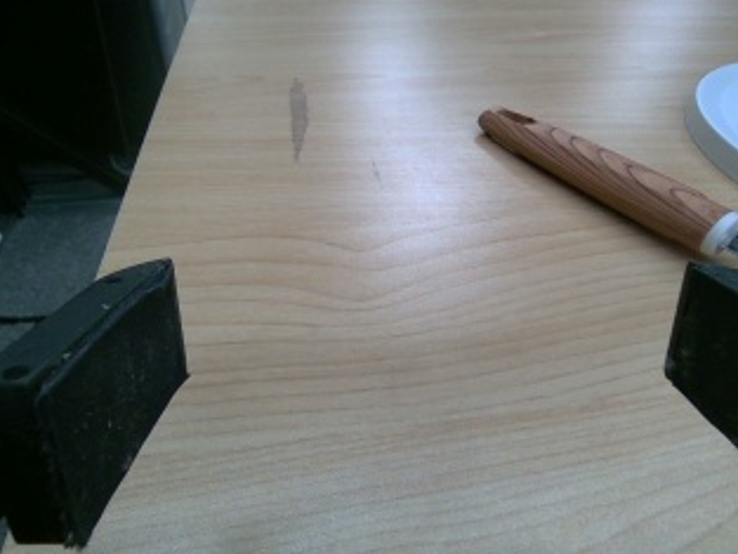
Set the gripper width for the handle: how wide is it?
20mm

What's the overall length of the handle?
122mm

